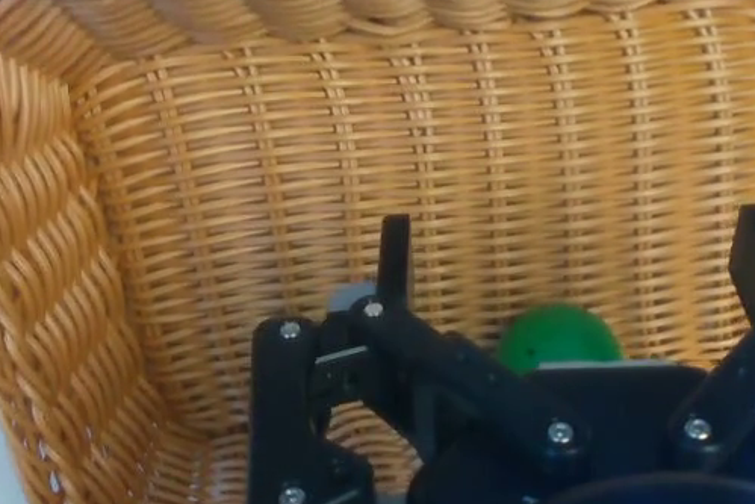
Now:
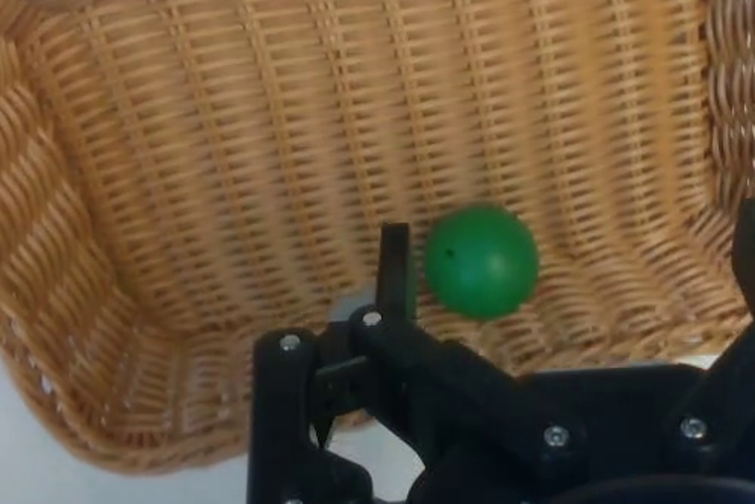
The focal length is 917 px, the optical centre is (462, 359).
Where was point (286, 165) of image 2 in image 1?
[353, 249]
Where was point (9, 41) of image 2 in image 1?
[63, 86]
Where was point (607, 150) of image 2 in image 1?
[695, 256]
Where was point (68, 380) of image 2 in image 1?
[82, 478]
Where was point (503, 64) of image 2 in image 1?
[596, 155]
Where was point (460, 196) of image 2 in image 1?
[536, 294]
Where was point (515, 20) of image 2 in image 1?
[614, 110]
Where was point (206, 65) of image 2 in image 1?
[279, 132]
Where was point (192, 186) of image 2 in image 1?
[244, 265]
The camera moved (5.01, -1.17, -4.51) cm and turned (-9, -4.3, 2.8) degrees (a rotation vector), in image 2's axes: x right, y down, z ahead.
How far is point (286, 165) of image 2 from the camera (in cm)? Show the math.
In image 1: (353, 249)
Lens distortion: small
Without the rotation = (353, 249) rotated by (9, 4.3, -2.8) degrees = (411, 104)
Parallax in x = 411 − 286 = 125 px
Pixels from centre = 411 − 462 = -51 px
Depth = (focal length × move right − pixels from centre × move ahead) / parallax = (917 × 5.01 − (-51) × (-4.51)) / 125 = (4594.17 − 230.01) / 125 = 4364.16 / 125 = 34.9 cm
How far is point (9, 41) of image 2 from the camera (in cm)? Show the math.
In image 1: (63, 86)
Lens distortion: small
Without the rotation = (63, 86) rotated by (9, 4.3, -2.8) degrees = (105, -49)
Parallax in x = 105 − 9 = 96 px
Pixels from centre = 105 − 462 = -357 px
Depth = (focal length × move right − pixels from centre × move ahead) / parallax = (917 × 5.01 − (-357) × (-4.51)) / 96 = (4594.17 − 1610.07) / 96 = 2984.1 / 96 = 31.1 cm
